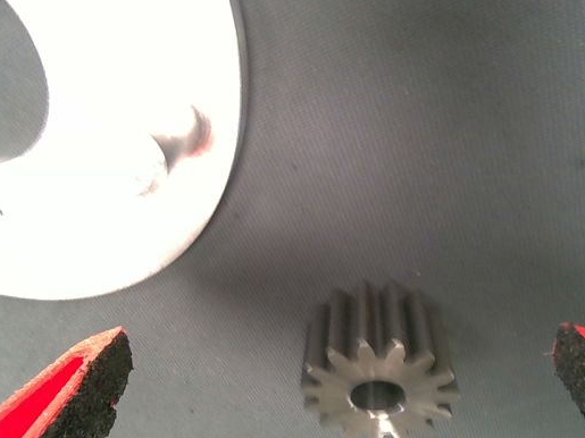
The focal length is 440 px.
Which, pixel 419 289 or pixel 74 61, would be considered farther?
pixel 419 289

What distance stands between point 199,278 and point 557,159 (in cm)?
10.0

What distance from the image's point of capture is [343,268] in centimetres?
12.3

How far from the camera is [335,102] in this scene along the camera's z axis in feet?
0.33

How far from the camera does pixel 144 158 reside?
0.10 m

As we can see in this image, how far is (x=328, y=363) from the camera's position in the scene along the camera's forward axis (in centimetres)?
11.1

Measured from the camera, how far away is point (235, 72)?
9.4 cm

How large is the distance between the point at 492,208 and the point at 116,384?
9.6 centimetres

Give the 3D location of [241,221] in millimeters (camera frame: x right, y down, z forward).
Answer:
(-14, 1, 119)

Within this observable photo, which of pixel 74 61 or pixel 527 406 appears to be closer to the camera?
pixel 74 61

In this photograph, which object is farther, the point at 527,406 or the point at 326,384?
the point at 527,406

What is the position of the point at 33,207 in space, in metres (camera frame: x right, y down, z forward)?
(-0.069, -0.003, 0.117)

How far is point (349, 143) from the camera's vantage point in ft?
0.34

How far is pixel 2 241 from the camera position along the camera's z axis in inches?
4.88

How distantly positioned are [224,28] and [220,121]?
1.9 cm

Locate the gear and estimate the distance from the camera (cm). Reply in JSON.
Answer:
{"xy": [381, 358], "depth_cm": 10.5}

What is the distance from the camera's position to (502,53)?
0.09 meters
